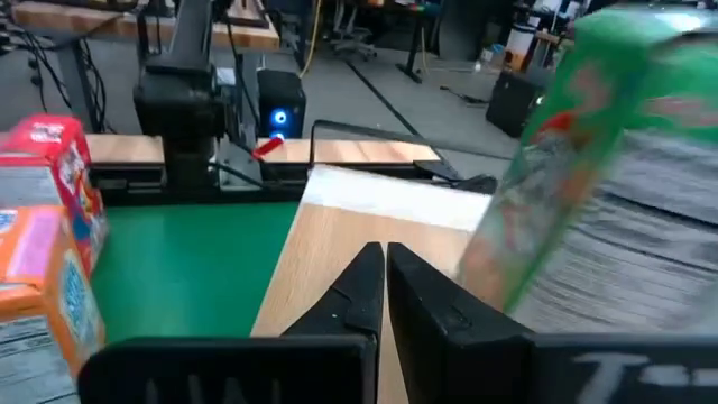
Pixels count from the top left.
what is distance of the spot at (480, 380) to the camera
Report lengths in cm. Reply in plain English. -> The spot at (480, 380) has a depth from the camera of 5 centimetres.
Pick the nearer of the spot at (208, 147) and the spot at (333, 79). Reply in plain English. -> Of the spot at (208, 147) and the spot at (333, 79), nearest the camera position is the spot at (208, 147).
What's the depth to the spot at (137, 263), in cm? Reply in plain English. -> Along the camera's viewing axis, the spot at (137, 263) is 35 centimetres out.
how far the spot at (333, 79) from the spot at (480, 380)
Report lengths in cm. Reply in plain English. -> Measured point to point, the spot at (333, 79) and the spot at (480, 380) are 400 centimetres apart.
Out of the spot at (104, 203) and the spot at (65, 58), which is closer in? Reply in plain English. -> Of the two, the spot at (104, 203) and the spot at (65, 58), the one nearest the camera is the spot at (104, 203).
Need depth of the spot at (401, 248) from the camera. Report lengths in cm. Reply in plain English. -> The camera is separated from the spot at (401, 248) by 10 centimetres.
